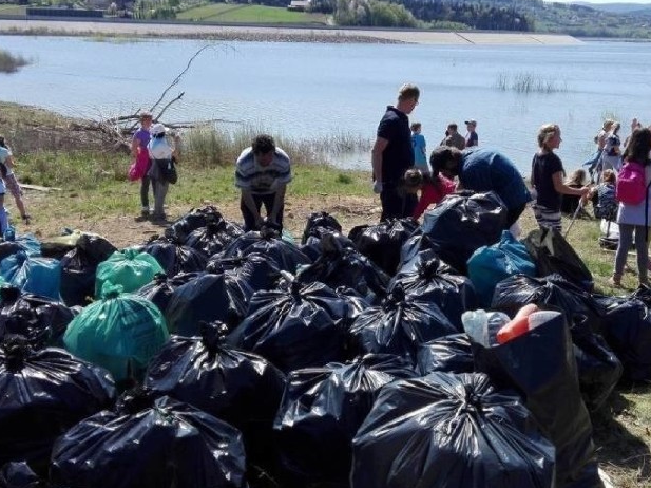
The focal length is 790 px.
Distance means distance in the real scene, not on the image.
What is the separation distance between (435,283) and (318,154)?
13801mm

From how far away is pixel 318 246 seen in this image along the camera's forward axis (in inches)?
232

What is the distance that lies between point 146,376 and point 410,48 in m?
75.8

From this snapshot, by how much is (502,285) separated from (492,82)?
3837cm

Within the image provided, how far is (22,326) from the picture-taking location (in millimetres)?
4126

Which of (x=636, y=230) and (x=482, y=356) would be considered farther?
(x=636, y=230)

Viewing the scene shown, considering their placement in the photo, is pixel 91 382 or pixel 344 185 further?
pixel 344 185

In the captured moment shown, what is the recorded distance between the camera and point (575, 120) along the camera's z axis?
27530 millimetres

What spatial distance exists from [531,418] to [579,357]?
54.7 inches

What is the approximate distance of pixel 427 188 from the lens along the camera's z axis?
6496 mm

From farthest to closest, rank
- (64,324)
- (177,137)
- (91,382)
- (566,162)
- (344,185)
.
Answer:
(566,162) → (177,137) → (344,185) → (64,324) → (91,382)

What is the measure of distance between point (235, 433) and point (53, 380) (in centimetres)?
80

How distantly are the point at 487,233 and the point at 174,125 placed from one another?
15.8 metres

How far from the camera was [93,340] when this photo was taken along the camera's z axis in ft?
13.0

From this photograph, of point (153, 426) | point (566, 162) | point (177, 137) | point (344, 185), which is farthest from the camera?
point (566, 162)

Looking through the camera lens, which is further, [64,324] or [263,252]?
[263,252]

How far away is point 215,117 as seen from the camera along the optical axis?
24.6 m

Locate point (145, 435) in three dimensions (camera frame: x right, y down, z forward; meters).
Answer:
(-0.62, 0.66, 2.75)

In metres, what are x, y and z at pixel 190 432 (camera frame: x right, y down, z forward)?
(-0.47, 0.66, 2.79)

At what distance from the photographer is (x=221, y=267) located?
508 centimetres

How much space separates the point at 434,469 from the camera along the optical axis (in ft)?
8.00

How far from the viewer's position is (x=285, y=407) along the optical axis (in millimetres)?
3233

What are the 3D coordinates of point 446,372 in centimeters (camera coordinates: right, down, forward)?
(50, 53, 327)
